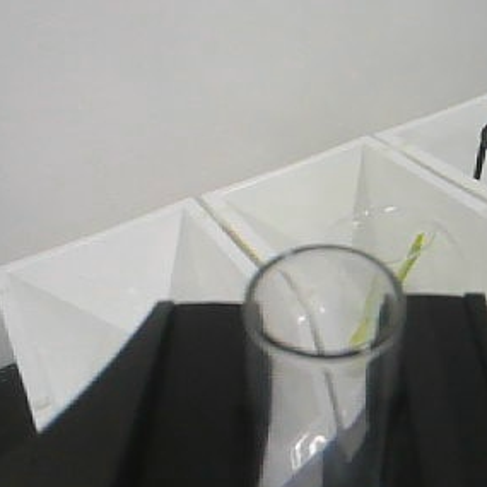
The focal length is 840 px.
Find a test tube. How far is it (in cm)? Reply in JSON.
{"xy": [323, 409], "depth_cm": 9.3}
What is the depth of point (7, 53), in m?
0.614
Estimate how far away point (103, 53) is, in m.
0.647
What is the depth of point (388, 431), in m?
0.099
